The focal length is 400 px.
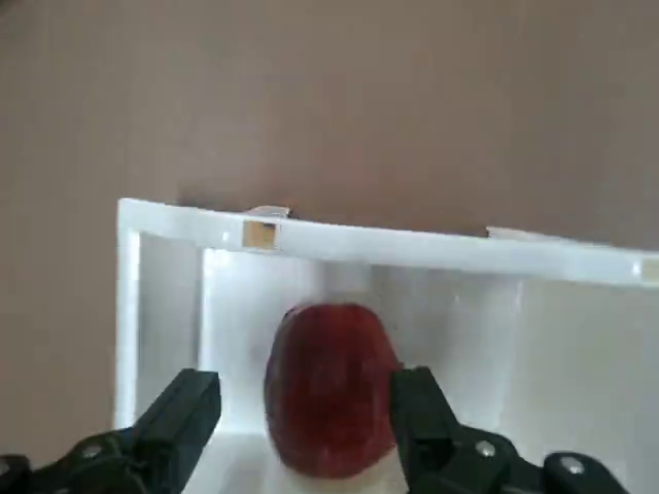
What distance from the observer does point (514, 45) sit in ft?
0.755

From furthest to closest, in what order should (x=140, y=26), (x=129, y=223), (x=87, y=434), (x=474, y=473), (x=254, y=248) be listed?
(x=87, y=434) → (x=140, y=26) → (x=129, y=223) → (x=254, y=248) → (x=474, y=473)

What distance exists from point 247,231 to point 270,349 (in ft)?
0.447

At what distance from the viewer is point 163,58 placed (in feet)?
0.702

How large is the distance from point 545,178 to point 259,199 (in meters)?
0.173

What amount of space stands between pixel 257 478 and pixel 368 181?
0.555 feet

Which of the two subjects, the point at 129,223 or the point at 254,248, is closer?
the point at 254,248

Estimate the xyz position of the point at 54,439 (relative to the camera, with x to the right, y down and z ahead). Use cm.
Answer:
(-16.6, 11.3, 23.5)

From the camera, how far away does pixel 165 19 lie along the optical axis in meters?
0.211

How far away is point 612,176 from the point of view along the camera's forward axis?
0.246m

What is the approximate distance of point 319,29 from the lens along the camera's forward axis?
0.720ft

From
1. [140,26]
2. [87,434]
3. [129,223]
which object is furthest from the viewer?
[87,434]

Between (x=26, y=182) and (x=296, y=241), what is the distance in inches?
7.27

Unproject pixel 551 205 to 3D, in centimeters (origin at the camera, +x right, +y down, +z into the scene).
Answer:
(13.5, -2.8, 24.5)

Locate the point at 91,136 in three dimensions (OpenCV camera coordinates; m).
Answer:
(-0.132, -0.063, 0.216)

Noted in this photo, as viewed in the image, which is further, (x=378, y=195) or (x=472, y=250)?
(x=378, y=195)

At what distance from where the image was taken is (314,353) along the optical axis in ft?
0.582

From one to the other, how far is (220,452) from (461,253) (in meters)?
0.176

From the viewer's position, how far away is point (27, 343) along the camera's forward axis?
22.7cm

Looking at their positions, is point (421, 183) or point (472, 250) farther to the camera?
point (421, 183)

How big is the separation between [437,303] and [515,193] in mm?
82

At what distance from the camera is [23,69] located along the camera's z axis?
0.684ft

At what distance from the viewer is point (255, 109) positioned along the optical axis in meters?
0.222
